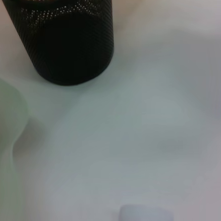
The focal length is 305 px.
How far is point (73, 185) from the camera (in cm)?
23.2
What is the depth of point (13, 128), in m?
0.223
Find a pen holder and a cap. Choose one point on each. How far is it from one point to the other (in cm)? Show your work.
Pen holder: pixel (59, 30), depth ≈ 20.7 cm
Cap: pixel (145, 214), depth ≈ 21.5 cm
Difference in the image plane ≈ 14.0 cm
Depth difference = 21.5 − 20.7 = 0.8 cm
Straight-line distance = √(difference in the image plane² + depth difference²) = √(14.0² + 0.8²) = 14.0 cm
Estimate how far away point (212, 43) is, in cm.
27.1
